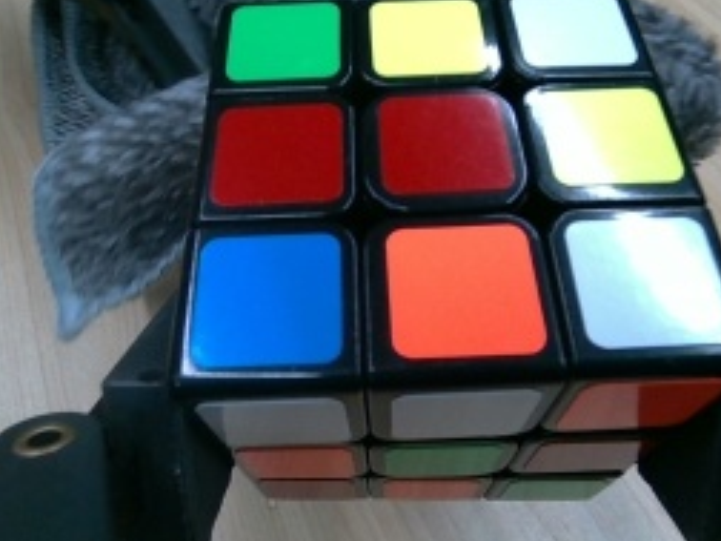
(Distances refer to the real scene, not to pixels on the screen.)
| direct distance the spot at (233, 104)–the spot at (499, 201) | 3.6 centimetres |
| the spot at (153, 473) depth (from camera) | 6.9 centimetres |
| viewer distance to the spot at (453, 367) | 6.3 centimetres |
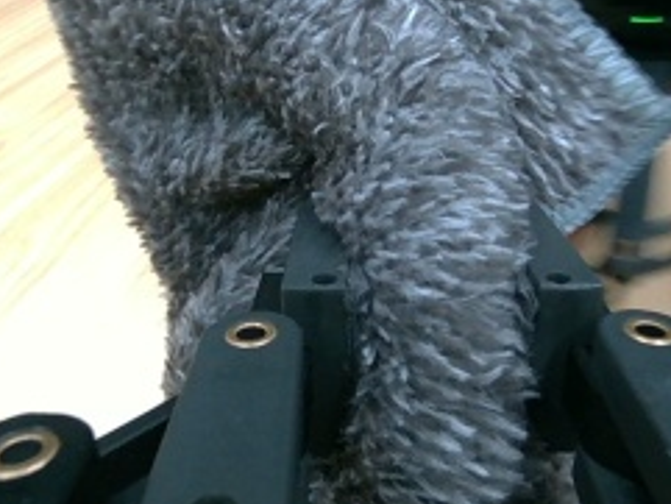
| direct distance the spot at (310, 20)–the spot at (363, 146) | 2.2 centimetres |
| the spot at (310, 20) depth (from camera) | 9.5 centimetres |
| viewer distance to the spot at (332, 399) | 8.4 centimetres |
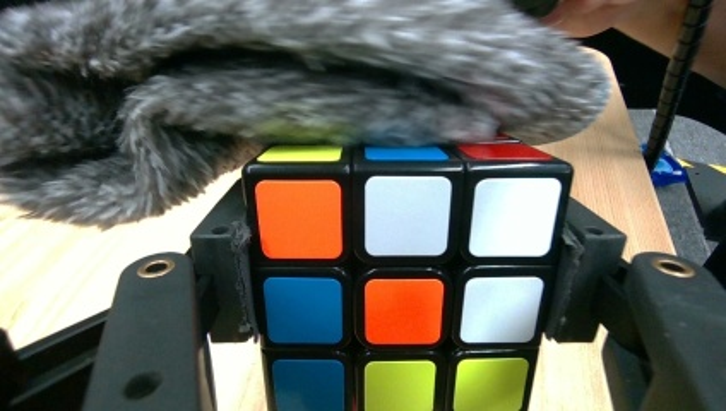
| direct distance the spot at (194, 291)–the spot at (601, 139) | 33.5 centimetres |
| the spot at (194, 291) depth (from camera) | 6.6 centimetres |
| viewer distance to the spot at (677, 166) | 121.3 centimetres |
